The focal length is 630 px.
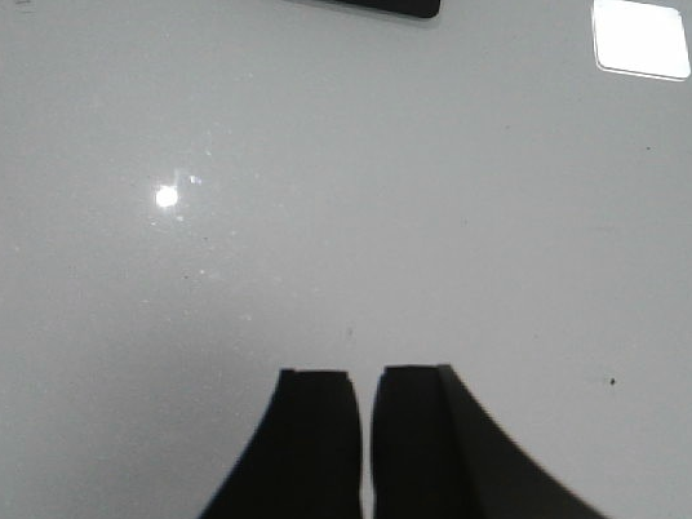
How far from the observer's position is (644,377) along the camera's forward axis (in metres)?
0.363

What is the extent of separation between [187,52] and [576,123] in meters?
0.275

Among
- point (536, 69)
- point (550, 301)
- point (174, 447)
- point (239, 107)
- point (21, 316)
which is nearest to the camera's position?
point (174, 447)

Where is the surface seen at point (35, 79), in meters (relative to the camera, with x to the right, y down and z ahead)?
(-0.204, -0.119, 0.421)

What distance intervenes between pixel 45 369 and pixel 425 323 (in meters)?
0.206

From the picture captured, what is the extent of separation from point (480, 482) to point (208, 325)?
29.3 cm

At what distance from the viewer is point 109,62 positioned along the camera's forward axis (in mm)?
432

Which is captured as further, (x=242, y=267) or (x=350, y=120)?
(x=350, y=120)

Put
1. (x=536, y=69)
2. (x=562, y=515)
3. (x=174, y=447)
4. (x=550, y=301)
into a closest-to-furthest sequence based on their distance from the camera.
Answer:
1. (x=562, y=515)
2. (x=174, y=447)
3. (x=550, y=301)
4. (x=536, y=69)

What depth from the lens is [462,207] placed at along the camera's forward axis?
15.90 inches

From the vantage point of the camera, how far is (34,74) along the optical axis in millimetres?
423

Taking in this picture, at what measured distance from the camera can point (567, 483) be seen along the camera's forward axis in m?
0.334

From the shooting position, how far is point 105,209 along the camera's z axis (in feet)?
1.255

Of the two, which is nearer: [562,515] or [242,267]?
[562,515]

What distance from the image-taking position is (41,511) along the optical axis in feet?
1.015

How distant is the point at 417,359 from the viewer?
35.7cm

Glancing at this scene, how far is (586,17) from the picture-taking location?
1.607 ft

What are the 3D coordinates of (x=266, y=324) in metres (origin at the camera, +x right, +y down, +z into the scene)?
(-0.045, 0.037, 0.359)

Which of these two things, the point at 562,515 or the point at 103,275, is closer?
the point at 562,515

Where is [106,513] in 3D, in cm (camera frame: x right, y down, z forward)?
(-11.4, 12.1, 31.1)

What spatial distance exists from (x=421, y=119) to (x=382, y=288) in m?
0.131

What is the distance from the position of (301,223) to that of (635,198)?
0.723ft

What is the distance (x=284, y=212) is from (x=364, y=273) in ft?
0.207
